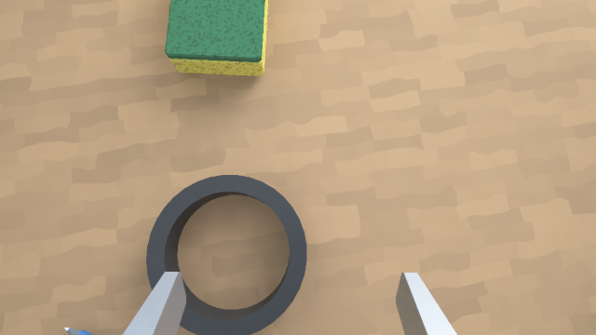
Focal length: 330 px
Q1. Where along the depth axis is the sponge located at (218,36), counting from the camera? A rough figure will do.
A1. 0.22 meters

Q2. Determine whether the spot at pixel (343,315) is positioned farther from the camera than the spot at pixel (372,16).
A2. no

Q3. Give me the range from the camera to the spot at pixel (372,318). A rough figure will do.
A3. 0.22 meters

